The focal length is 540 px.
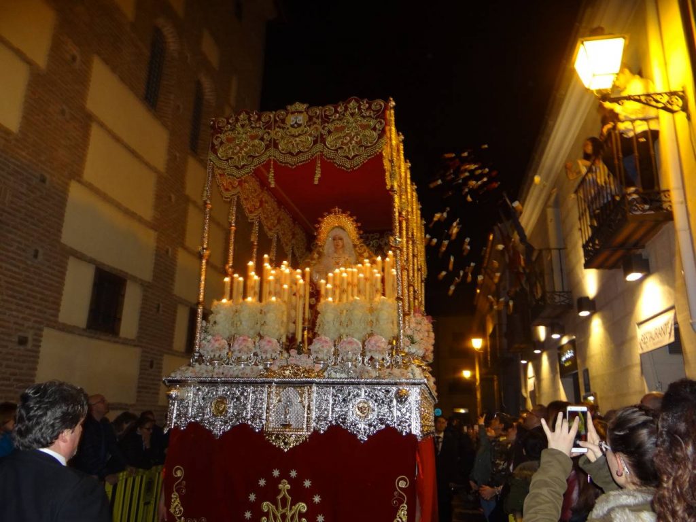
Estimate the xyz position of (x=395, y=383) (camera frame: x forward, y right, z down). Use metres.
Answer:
(5.36, 0.48, 1.22)

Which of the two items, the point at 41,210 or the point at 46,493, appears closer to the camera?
the point at 46,493

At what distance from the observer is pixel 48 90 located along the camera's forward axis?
301 inches

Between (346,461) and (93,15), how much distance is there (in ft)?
26.3

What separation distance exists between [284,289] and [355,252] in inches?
78.4

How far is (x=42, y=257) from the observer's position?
7.43 m

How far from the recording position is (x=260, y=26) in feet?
53.7

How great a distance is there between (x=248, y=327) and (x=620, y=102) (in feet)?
16.9

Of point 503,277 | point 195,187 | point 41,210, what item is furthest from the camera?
point 503,277

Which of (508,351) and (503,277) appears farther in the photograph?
(503,277)

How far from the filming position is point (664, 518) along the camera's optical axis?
4.69 ft

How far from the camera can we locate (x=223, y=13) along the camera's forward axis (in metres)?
13.8

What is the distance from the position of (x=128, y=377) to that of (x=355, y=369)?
554 cm

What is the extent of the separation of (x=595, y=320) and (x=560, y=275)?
2.51 metres

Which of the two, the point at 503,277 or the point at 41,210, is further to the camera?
the point at 503,277

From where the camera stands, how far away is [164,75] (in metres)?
11.2

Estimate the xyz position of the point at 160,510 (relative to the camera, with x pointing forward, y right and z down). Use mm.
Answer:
(5418, -1898, 2516)

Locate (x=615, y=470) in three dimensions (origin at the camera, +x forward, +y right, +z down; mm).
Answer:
(1991, 993, 776)

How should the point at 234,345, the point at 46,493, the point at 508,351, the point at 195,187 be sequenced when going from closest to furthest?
1. the point at 46,493
2. the point at 234,345
3. the point at 195,187
4. the point at 508,351

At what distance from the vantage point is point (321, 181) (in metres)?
8.48

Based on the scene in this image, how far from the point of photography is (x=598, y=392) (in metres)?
10.5

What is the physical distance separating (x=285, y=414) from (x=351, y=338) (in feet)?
3.43

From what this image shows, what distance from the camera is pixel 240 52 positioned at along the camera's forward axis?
1479cm
